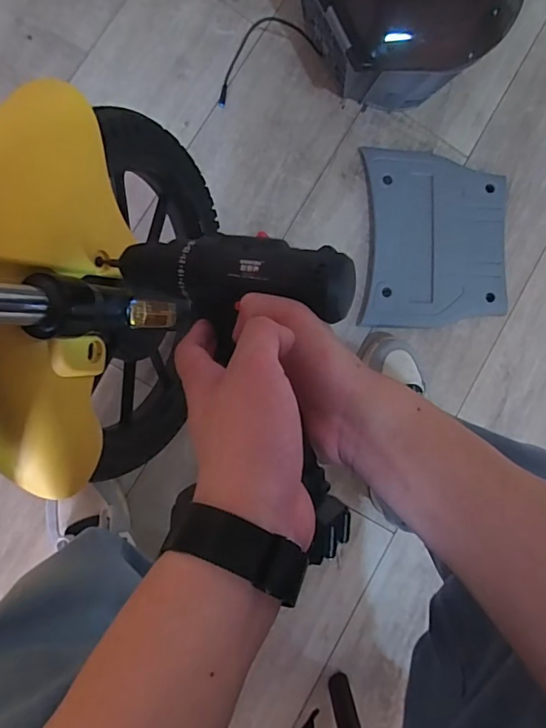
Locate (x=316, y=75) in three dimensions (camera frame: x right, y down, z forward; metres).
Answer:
(0.070, -0.466, 0.769)

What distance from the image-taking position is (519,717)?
25.2cm

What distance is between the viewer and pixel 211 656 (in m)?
0.181

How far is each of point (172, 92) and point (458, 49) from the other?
0.416m

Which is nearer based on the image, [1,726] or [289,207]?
[1,726]

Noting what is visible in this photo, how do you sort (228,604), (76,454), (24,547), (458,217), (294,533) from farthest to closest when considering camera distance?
(458,217)
(24,547)
(76,454)
(294,533)
(228,604)

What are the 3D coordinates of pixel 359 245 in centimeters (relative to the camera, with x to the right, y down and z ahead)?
(14.1, -19.1, 77.2)

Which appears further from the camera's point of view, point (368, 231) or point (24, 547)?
point (368, 231)

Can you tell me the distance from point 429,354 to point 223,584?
0.662 m

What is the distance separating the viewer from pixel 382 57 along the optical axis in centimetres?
63.7

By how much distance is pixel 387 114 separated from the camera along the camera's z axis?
784 millimetres

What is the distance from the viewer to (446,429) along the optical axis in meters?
0.252

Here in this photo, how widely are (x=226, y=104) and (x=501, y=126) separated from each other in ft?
1.516

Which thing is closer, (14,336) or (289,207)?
(14,336)

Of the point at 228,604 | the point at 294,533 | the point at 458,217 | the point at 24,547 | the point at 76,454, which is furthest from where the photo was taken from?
the point at 458,217

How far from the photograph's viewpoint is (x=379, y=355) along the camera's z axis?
0.719 m

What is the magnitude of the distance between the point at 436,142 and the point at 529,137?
0.557 ft

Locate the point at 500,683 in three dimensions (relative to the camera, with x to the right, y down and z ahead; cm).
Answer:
(12.4, 17.4, 26.0)

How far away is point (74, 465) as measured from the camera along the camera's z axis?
42.3cm

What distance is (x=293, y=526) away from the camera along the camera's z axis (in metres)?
0.210

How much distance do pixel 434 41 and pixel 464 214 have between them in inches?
9.96

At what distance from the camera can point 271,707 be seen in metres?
0.723

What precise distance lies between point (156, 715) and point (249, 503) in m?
0.079
